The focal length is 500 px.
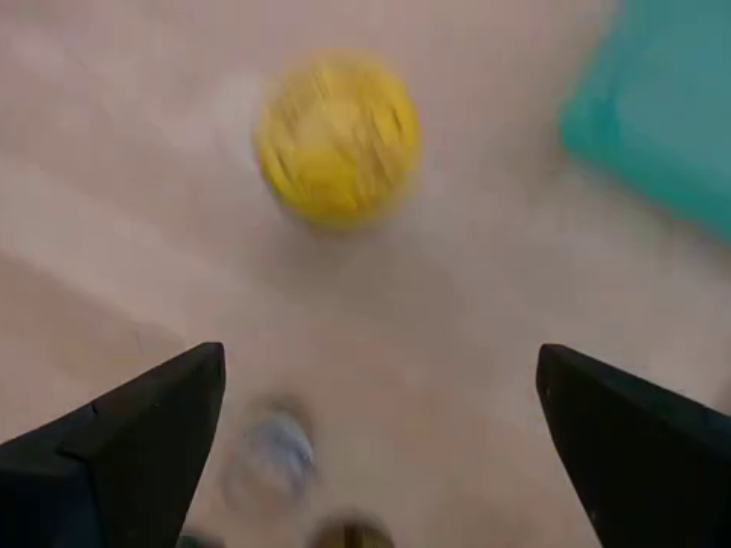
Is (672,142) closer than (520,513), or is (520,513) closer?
(672,142)

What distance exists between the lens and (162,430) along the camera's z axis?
0.074 meters

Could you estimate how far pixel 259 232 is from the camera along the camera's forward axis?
249 millimetres

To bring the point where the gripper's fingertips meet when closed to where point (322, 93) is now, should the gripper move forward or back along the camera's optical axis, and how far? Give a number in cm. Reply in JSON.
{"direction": "forward", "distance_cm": 2.9}

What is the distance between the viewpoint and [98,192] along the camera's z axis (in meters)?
0.243

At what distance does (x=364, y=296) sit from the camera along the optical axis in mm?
256

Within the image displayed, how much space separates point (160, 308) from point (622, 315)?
241 mm

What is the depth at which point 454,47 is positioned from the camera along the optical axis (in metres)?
0.241

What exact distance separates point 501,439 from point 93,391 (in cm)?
22.2

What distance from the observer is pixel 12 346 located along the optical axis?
0.827ft

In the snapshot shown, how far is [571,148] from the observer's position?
251mm

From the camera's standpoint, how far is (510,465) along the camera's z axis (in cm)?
27.1

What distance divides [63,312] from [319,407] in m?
0.145

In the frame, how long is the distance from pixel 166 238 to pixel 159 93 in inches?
2.83

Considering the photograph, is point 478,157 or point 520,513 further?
point 520,513

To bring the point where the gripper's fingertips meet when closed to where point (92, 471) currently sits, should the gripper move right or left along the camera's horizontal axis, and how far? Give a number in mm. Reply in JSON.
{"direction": "left", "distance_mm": 36}

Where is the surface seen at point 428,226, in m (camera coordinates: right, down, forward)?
(0.031, -0.024, 0.253)

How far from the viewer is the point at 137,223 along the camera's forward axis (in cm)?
24.6

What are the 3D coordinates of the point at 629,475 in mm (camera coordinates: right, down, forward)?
(41, 32, 80)

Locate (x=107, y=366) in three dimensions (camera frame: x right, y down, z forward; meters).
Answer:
(-0.139, 0.050, 0.255)

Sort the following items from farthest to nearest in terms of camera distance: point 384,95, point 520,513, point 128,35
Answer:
1. point 520,513
2. point 128,35
3. point 384,95

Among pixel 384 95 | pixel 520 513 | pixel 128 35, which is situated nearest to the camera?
pixel 384 95

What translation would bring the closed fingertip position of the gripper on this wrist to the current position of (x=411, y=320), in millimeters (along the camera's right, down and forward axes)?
(20, 5, 149)

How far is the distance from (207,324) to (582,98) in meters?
0.221

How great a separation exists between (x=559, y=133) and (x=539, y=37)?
0.153 feet

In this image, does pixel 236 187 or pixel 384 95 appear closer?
pixel 384 95

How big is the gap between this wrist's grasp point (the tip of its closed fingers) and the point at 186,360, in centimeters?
4.2
